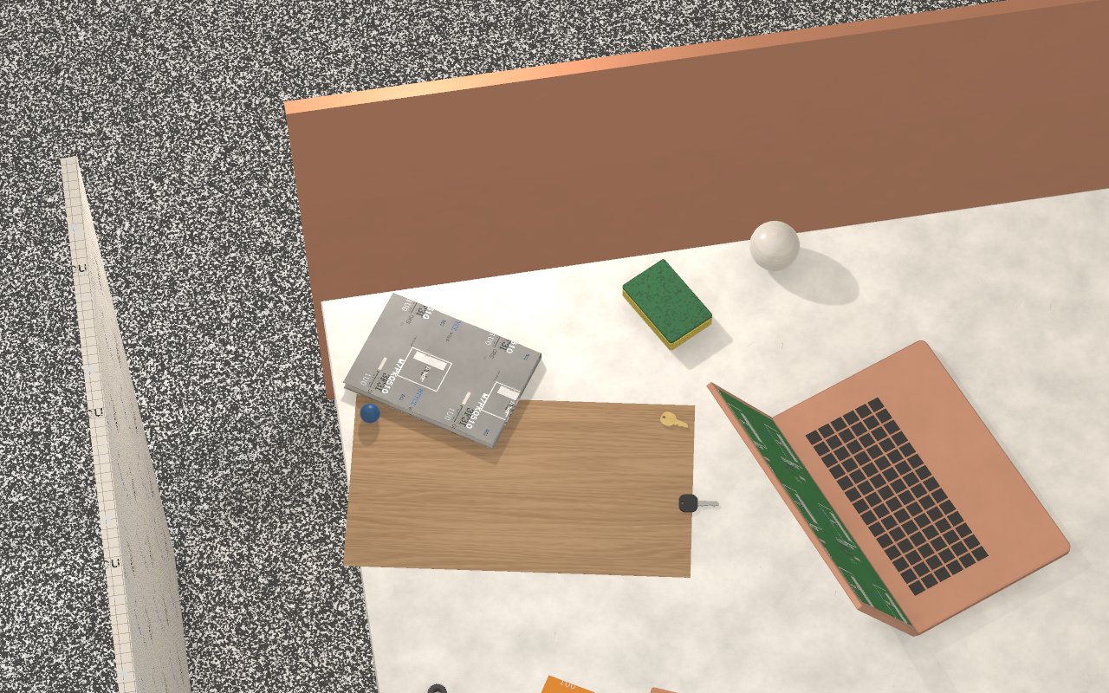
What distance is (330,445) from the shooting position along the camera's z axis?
549.4cm

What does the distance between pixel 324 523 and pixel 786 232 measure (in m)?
1.026

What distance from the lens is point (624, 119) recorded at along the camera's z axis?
16.244ft

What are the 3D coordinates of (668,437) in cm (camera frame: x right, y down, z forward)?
(14.8, 11.9, 468.7)

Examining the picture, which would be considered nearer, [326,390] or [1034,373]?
[1034,373]

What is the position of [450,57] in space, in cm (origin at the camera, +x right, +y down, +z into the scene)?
(-16.9, -46.7, 582.4)

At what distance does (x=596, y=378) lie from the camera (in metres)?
4.730

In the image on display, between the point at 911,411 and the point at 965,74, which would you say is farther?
the point at 965,74

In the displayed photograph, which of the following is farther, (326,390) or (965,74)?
(326,390)

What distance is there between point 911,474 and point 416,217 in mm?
867

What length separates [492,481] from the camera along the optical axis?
4.661 meters

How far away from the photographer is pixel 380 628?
456.4 cm

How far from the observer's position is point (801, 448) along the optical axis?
15.305 ft

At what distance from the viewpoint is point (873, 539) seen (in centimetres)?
460.3

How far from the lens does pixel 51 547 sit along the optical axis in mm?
5418

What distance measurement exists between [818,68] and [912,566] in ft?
2.442

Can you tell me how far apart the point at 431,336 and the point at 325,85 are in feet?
3.779

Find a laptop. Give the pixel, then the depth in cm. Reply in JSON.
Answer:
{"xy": [902, 490], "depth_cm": 463.5}
